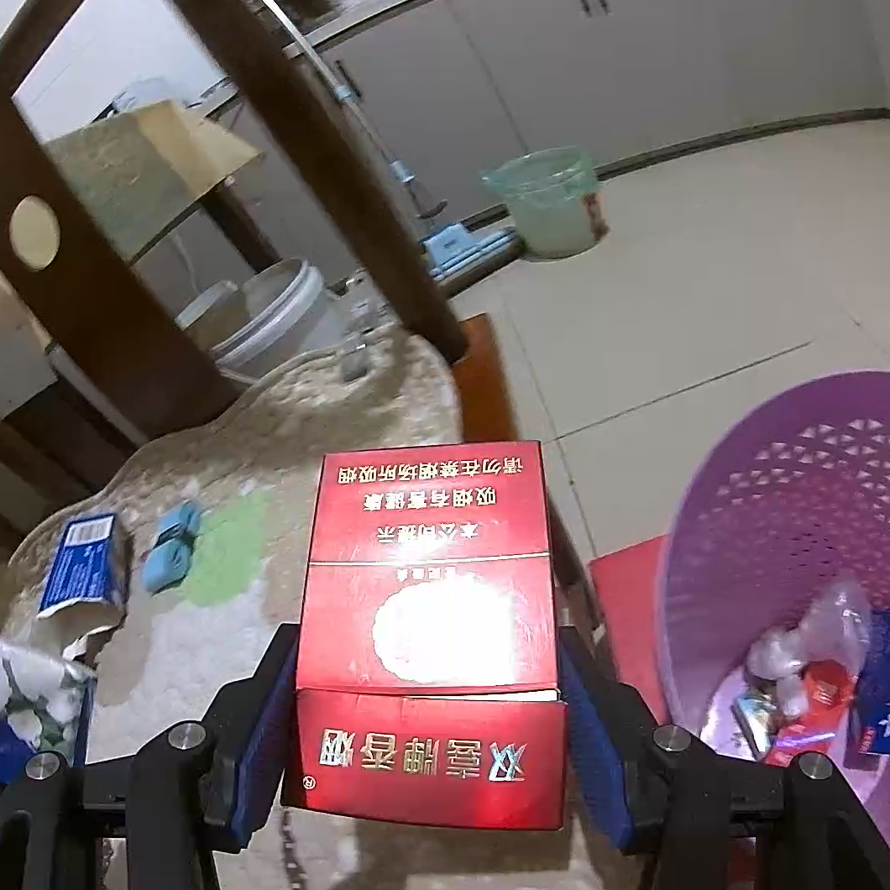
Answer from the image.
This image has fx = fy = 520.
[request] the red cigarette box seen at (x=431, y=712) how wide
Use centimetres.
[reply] Roughly 5.4 cm.
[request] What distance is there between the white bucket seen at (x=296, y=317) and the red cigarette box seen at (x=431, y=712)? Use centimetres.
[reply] Roughly 86.0 cm.
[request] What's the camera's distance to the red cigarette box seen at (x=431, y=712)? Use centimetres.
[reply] Roughly 9.4 cm.
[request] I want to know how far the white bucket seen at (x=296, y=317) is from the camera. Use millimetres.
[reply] Roughly 842 mm.
